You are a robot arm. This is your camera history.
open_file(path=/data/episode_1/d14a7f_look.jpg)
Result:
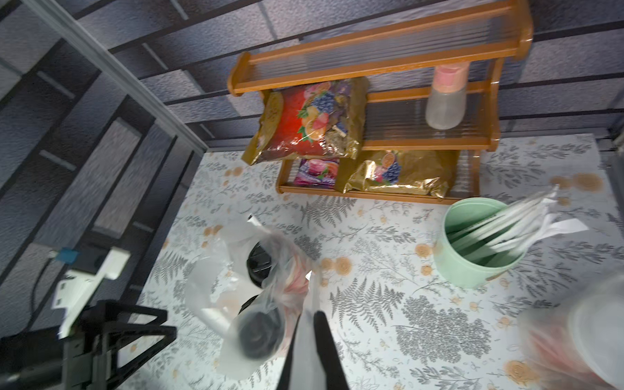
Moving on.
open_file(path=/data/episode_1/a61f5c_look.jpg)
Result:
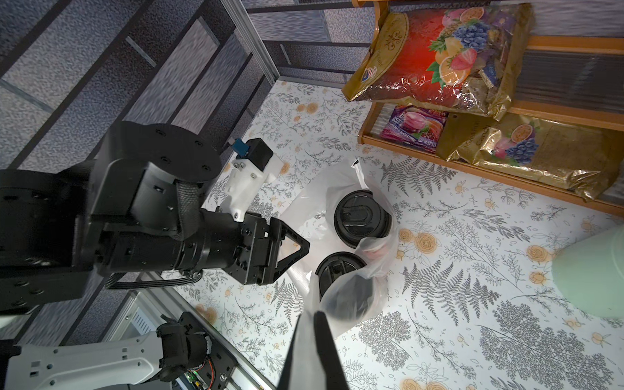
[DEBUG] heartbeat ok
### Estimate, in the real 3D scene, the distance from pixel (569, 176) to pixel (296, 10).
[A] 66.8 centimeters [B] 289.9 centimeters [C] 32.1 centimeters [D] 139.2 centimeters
[A]

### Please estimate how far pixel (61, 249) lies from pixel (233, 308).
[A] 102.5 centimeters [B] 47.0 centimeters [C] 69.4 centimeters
[B]

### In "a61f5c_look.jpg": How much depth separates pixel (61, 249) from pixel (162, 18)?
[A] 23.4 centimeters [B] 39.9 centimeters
[B]

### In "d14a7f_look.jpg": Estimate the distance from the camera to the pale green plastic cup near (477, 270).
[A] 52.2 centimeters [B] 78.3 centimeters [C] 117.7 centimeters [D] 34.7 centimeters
[D]

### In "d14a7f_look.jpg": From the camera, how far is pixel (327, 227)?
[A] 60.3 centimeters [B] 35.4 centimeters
[A]

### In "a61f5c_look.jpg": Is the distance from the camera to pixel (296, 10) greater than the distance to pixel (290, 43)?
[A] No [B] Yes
[A]

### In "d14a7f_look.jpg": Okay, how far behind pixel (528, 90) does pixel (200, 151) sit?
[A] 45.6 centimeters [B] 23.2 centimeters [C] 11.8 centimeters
[A]

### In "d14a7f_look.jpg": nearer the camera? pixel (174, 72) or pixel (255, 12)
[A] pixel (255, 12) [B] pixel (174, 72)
[A]

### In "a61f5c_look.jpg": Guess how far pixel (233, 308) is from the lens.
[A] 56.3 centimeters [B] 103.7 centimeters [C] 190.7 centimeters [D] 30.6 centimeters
[A]

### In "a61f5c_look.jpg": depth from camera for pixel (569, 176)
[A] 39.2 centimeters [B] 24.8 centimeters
[A]

